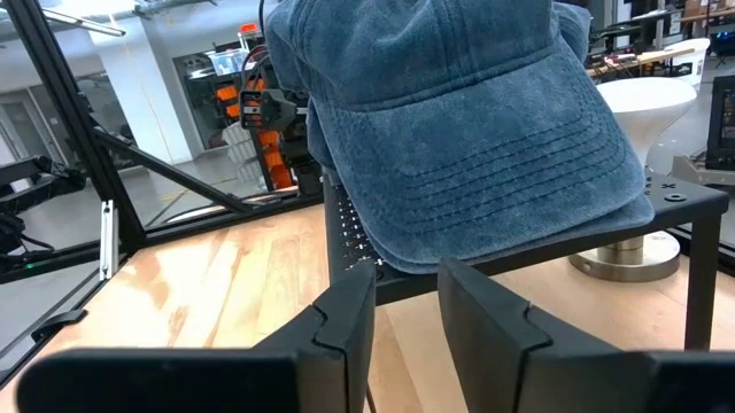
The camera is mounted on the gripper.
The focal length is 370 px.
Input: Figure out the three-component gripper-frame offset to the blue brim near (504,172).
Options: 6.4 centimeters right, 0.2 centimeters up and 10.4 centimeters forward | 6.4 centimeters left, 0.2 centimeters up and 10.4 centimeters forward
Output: 6.4 centimeters right, 0.2 centimeters up and 10.4 centimeters forward
